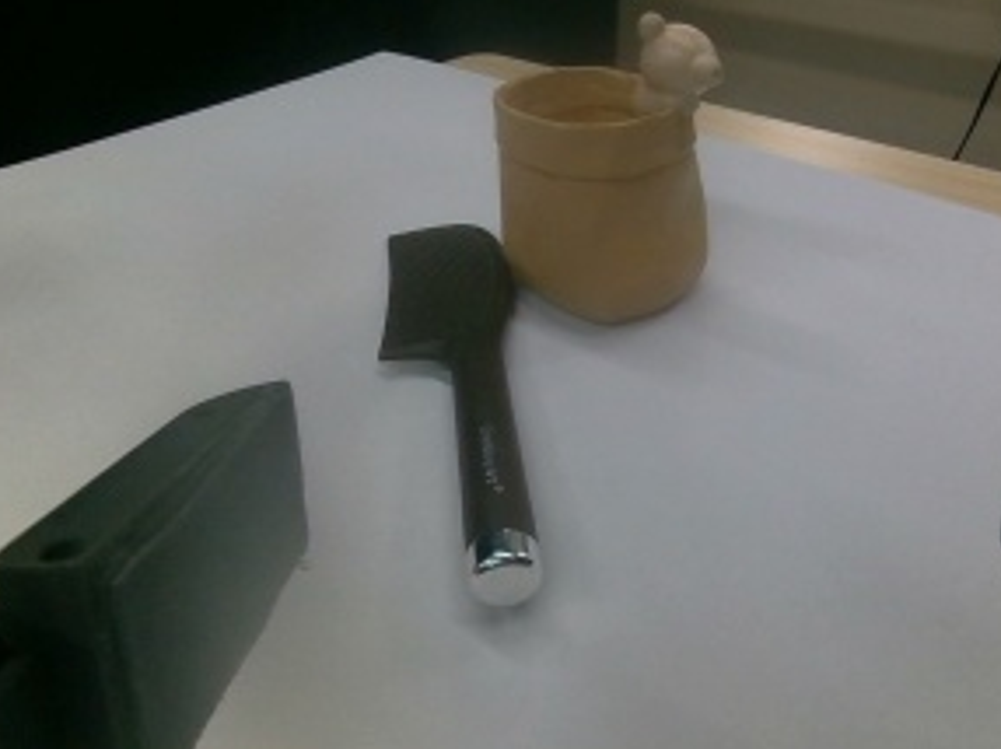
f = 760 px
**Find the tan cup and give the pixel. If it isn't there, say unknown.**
603,187

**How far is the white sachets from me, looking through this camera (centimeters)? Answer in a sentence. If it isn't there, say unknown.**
unknown

